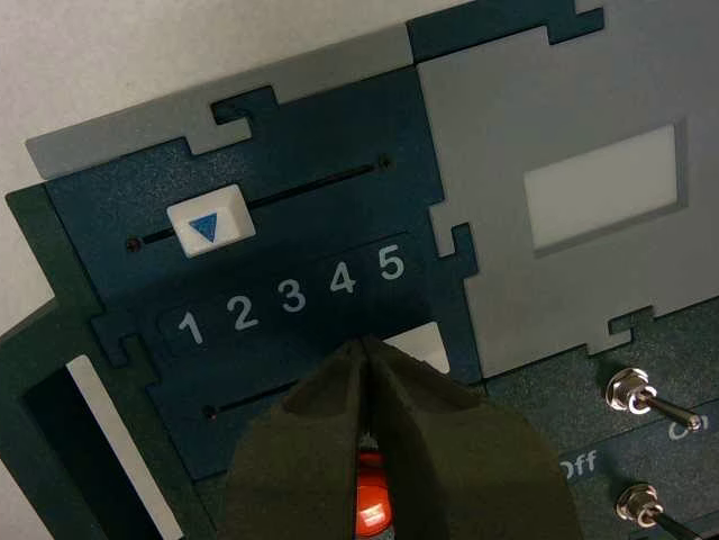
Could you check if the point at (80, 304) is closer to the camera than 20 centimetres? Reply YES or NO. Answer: YES
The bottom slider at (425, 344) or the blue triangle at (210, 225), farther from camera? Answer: the bottom slider
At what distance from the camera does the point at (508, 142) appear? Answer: ~14.0 centimetres
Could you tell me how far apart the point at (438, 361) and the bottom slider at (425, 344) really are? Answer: ~0.8 centimetres
